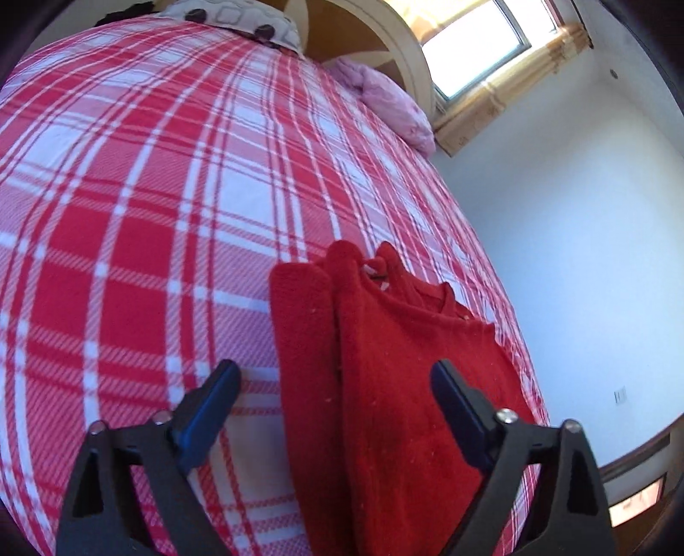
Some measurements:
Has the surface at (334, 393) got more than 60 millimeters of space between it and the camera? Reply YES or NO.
YES.

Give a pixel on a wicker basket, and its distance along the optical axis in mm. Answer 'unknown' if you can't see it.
unknown

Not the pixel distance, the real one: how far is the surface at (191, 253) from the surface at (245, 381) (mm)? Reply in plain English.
Measured in 3D, the distance from the surface at (191, 253) to the surface at (245, 381) is 73 millimeters.

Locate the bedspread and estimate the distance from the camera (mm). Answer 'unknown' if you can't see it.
(141, 205), 115 millimeters

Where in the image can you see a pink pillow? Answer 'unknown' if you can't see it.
(393, 107)

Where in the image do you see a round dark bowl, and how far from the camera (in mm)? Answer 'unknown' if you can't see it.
unknown

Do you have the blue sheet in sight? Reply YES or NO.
NO.

